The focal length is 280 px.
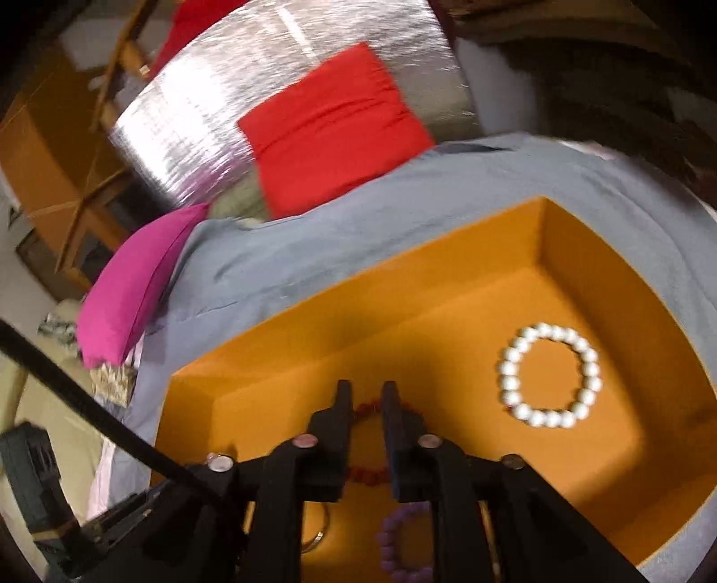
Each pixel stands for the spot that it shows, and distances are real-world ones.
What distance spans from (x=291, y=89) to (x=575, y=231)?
2.316ft

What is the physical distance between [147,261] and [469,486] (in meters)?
0.565

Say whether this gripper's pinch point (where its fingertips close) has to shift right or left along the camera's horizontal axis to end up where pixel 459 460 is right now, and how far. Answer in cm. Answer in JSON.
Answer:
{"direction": "right", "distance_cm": 2.6}

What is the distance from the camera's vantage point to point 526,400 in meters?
0.136

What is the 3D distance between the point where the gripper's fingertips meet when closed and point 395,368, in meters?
0.068

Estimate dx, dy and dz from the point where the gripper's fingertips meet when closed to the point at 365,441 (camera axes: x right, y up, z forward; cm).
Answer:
(0.1, -4.4, 3.6)

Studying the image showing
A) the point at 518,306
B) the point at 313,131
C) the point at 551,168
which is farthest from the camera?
the point at 313,131

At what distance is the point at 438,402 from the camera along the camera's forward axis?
0.164 meters

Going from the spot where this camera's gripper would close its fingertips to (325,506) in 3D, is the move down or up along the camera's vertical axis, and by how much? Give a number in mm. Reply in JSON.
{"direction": "down", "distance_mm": 87}

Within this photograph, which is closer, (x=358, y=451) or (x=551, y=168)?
(x=358, y=451)

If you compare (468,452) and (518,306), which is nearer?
(468,452)

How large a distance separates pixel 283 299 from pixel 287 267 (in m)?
0.071

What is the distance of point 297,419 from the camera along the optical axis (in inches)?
8.11

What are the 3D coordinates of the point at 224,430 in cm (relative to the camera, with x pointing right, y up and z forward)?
(-14.0, -11.5, 23.6)

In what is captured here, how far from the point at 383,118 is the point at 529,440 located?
0.602 meters

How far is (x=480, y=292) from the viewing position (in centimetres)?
19.6

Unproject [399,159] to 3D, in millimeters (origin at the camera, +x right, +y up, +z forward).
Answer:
(73, 315, 487)

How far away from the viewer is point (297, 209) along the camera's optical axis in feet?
1.781

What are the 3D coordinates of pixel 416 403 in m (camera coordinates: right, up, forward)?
(0.035, -0.056, 0.170)

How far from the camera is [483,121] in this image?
1.995ft

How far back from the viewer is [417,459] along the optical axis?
0.074 meters

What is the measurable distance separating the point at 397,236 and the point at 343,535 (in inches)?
11.28

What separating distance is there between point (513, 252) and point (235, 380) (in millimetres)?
267

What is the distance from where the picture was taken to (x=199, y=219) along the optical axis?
49.8 cm

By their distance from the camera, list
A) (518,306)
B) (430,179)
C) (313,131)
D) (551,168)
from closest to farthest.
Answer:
(518,306)
(551,168)
(430,179)
(313,131)

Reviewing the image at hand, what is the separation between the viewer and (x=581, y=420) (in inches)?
4.35

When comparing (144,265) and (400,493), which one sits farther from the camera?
(144,265)
